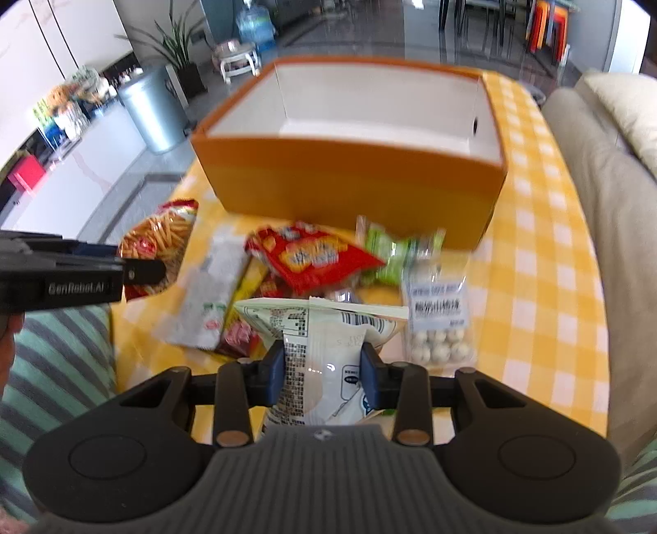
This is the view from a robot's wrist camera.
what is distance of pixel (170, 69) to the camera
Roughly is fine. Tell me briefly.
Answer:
Pixel (170, 69) is at a depth of 127 cm.
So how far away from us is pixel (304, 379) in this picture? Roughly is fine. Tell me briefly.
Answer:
The camera sees pixel (304, 379) at a depth of 13 cm.
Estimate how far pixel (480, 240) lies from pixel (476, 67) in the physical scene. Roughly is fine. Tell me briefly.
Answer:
distance from pixel (476, 67) to pixel (480, 240) is roughly 192 cm
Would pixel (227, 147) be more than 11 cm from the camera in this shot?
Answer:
Yes
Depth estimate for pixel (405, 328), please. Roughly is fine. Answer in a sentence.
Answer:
The distance from the camera to pixel (405, 328) comes out to 24 cm.
